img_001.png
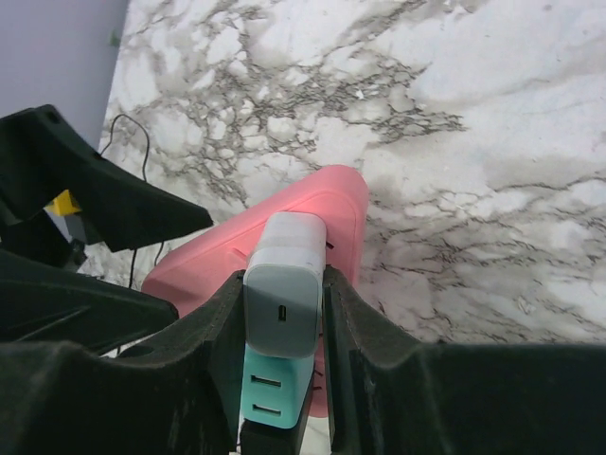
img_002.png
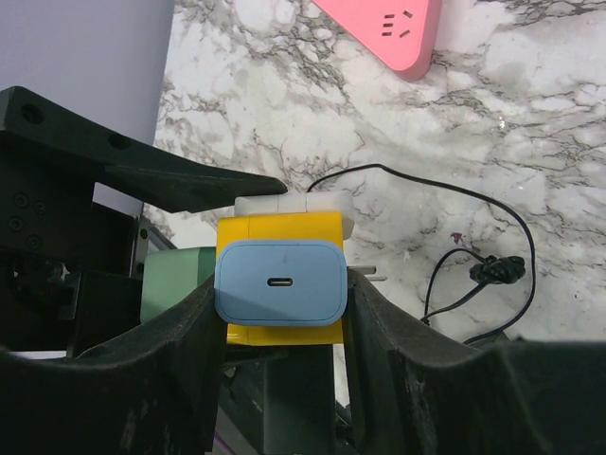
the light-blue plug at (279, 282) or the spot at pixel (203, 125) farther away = The spot at pixel (203, 125).
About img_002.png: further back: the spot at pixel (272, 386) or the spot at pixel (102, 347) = The spot at pixel (272, 386).
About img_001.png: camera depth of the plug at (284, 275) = 124 millimetres.
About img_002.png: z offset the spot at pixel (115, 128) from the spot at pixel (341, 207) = 443 millimetres.
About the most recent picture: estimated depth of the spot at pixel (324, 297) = 116 millimetres.
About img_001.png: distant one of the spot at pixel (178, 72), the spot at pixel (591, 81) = The spot at pixel (178, 72).
